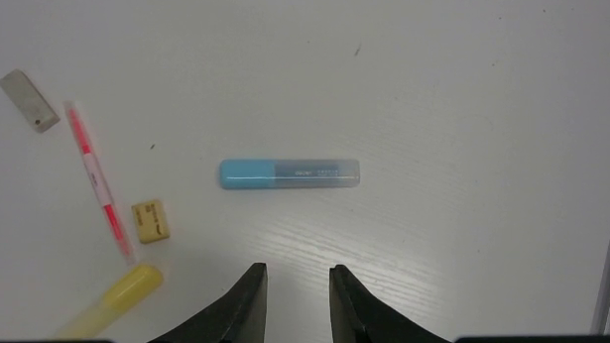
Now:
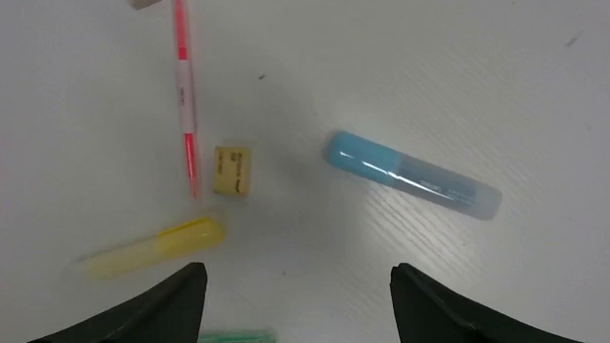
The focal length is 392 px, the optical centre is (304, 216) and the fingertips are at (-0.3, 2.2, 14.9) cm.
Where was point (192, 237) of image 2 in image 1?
[133, 284]
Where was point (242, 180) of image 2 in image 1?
[161, 224]
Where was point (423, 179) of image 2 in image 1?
[296, 171]
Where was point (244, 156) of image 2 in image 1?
[156, 205]
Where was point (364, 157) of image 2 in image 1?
[247, 173]
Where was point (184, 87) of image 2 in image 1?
[94, 172]
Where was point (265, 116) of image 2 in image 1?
[164, 172]
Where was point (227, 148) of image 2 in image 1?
[141, 204]
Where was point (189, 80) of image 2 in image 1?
[97, 166]
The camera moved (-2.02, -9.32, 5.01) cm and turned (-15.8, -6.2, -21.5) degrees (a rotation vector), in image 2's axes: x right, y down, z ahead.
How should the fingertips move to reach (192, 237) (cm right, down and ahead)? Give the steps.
In image 1: (133, 284)
Lens distortion: small
Corrected for the turn = (133, 284) rotated by (15.8, 6.2, 21.5) degrees = (186, 119)
Disparity in y = 119 − 237 = -118 px
Pixels from centre = 119 − 216 = -97 px
Depth = (focal length × move down − pixels from centre × move ahead) ÷ disparity = (392 × (-9.32) − (-97) × 5.01) ÷ (-118) = (-3653.44 − (-485.97)) ÷ (-118) = -3167.47 ÷ (-118) = 26.8 cm
Right of the camera = (x − centre x) × depth ÷ focal length = (192 − 304) × 26.8 ÷ 392 = -7.7 cm
Down from the camera = (y − centre y) × depth ÷ focal length = (237 − 216) × 26.8 ÷ 392 = 1.4 cm
From the fingertips = (right, down, depth) − fingertips = (-7.7, 1.4, 26.8) − (-0.3, 2.2, 14.9) = (-7.4, -0.8, 11.9) cm
Would the fingertips close on that exact spot? no
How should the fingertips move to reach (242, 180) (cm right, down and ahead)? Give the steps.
In image 1: (161, 224)
Lens distortion: small
Corrected for the turn = (161, 224) rotated by (15.8, 6.2, 21.5) degrees = (228, 71)
Disparity in y = 71 − 180 = -109 px
Pixels from centre = 71 − 216 = -145 px
Depth = (focal length × move down − pixels from centre × move ahead) ÷ disparity = (392 × (-9.32) − (-145) × 5.01) ÷ (-109) = (-3653.44 − (-726.45)) ÷ (-109) = -2926.99 ÷ (-109) = 26.9 cm
Right of the camera = (x − centre x) × depth ÷ focal length = (242 − 304) × 26.9 ÷ 392 = -4.3 cm
Down from the camera = (y − centre y) × depth ÷ focal length = (180 − 216) × 26.9 ÷ 392 = -2.5 cm
From the fingertips = (right, down, depth) − fingertips = (-4.3, -2.5, 26.9) − (-0.3, 2.2, 14.9) = (-4.0, -4.7, 12.0) cm
Would the fingertips close on that exact spot? no
